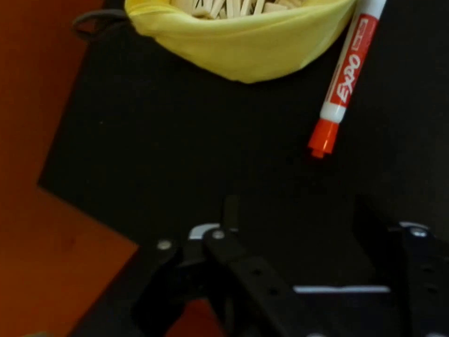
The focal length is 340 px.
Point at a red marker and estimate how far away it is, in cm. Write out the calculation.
Position in the image: (334, 111)
Endpoints: (334, 72), (356, 80)
Size in the image = sqrt((356 - 334)^2 + (80 - 72)^2) = 23 px
True size ≈ 1.7 cm
Depth = focal length * true size / size in the image = 340 * 1.7 / 23 = 25.1 cm
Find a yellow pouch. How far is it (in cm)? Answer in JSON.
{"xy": [253, 48], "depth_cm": 23.4}
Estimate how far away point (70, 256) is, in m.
0.623
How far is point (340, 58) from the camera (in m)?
0.258
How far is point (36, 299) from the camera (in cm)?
59.7
